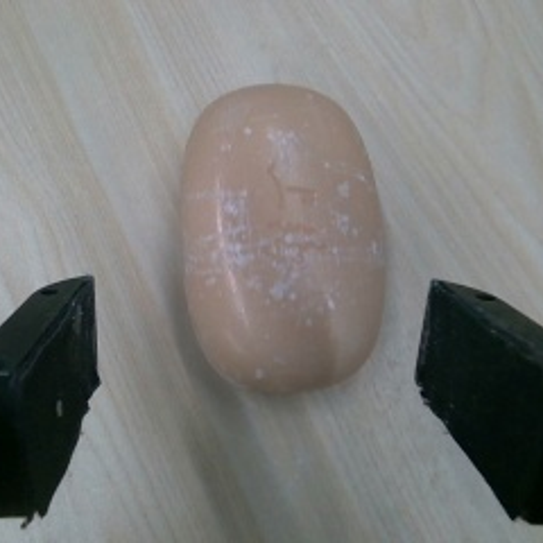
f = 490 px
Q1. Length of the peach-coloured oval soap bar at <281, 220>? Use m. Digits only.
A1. 0.087

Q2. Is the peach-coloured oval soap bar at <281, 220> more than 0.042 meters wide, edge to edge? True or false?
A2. true

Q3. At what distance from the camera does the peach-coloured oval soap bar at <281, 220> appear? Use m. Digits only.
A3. 0.132

